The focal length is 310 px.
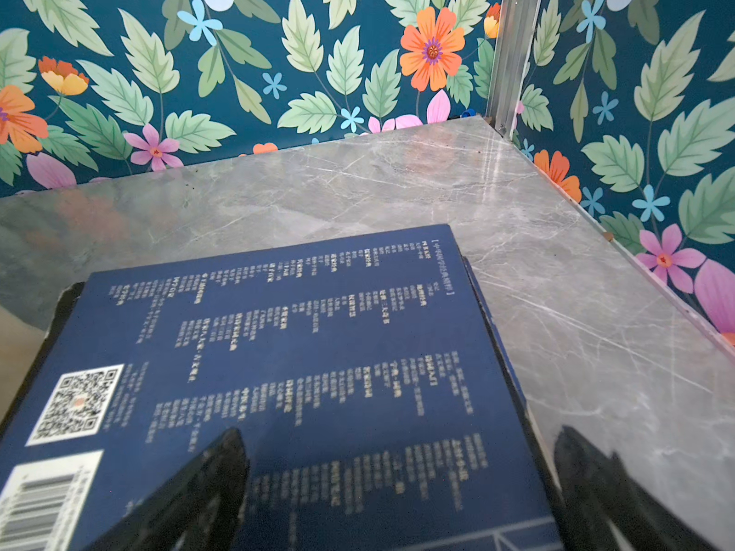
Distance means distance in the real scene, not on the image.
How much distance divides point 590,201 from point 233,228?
0.379m

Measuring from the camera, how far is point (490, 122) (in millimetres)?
432

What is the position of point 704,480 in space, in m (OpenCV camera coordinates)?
(0.170, 0.097, 0.144)

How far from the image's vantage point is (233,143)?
0.403m

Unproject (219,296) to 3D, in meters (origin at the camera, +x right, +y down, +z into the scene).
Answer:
(-0.070, 0.009, 0.153)

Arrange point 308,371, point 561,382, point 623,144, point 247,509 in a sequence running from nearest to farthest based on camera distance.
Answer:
point 247,509 → point 308,371 → point 561,382 → point 623,144

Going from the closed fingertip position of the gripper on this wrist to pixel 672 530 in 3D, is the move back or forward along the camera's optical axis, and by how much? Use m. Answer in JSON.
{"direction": "back", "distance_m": 0.041}

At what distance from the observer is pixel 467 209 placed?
0.981 ft

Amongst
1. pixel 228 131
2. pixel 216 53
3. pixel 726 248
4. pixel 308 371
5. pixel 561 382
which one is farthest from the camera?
pixel 228 131

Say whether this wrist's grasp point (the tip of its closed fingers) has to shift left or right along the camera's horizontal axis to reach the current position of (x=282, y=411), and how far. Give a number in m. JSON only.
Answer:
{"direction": "left", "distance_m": 0.039}

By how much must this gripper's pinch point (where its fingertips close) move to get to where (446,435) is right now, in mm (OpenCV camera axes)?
(19, 2, 9)

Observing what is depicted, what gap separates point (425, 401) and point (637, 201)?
306 mm

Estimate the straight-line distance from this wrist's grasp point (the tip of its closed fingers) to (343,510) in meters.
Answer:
0.024

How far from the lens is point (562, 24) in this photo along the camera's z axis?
318 millimetres

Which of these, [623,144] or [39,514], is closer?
[39,514]

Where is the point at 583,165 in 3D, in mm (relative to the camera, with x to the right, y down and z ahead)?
(242, -115, 325)

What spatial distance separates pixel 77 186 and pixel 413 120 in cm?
43.4

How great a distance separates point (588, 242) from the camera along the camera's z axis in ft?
0.849

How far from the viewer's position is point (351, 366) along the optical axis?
0.123 m

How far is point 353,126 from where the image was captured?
0.411 meters

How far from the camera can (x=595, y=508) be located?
7.1 cm

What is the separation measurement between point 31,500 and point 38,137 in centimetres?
42.5

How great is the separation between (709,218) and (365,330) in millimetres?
291

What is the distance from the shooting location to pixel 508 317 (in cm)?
21.9

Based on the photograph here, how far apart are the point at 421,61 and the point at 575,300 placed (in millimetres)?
319

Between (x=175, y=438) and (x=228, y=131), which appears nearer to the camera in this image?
(x=175, y=438)

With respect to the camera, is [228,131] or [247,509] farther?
[228,131]
